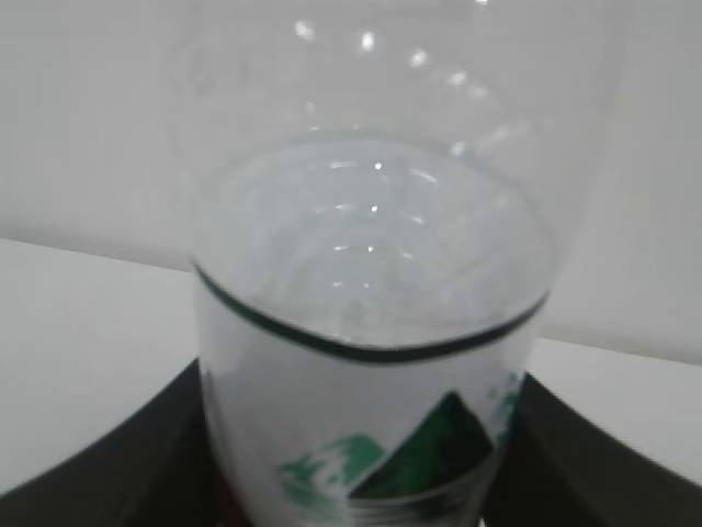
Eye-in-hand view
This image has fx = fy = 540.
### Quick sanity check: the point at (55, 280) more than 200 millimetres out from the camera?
Yes

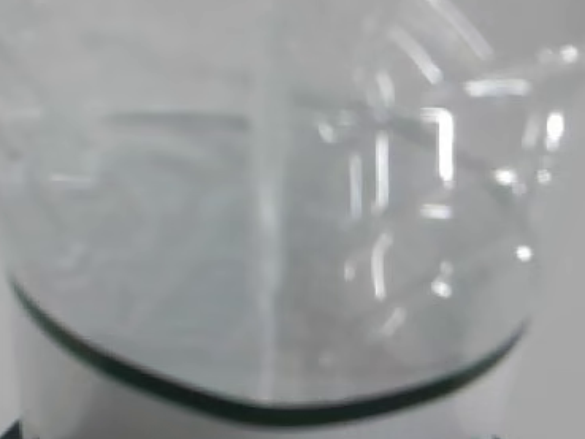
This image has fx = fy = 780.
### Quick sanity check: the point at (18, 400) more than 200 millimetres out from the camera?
Yes

